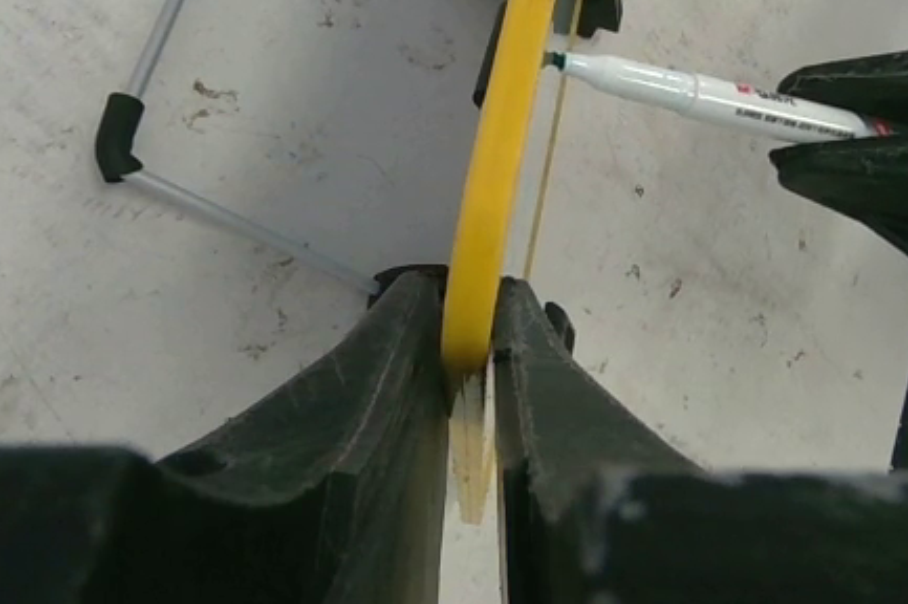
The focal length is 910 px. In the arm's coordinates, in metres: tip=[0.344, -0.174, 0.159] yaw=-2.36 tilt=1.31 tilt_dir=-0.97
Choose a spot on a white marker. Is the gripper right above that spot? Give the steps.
White marker: at (772, 116)
Where the gripper would land: (193, 398)
Gap right in the picture ≈ 0.071 m
Gap up in the picture ≈ 0.048 m
Picture right, in the arm's axes = (cos(yaw), sin(yaw)) = (cos(-2.36), sin(-2.36)) = (-0.710, -0.704)
Picture up, in the arm's axes = (-sin(yaw), cos(yaw)) = (0.704, -0.710)
Move = gap right × picture right + gap up × picture up = 0.071 × (-0.710, -0.704) + 0.048 × (0.704, -0.710) = (-0.017, -0.084) m
Target = tip + move = (0.344, -0.174) + (-0.017, -0.084) = (0.327, -0.258) m
Length of the move = √((-0.017)² + (-0.084)²) = 0.086 m
Lined up (within 0.02 m)? 0.086 ≥ 0.02, so no
